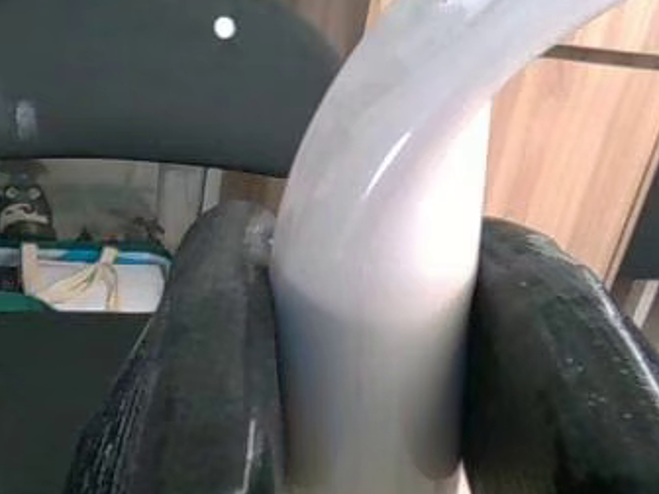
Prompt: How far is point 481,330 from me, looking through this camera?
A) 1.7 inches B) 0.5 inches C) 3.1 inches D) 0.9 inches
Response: C) 3.1 inches

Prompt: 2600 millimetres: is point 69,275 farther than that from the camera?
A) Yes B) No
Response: B) No

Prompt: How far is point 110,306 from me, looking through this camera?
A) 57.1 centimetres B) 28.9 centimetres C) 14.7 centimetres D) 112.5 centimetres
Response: D) 112.5 centimetres

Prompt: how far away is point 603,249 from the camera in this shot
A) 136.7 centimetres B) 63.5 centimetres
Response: A) 136.7 centimetres

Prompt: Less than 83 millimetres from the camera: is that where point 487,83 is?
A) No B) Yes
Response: B) Yes

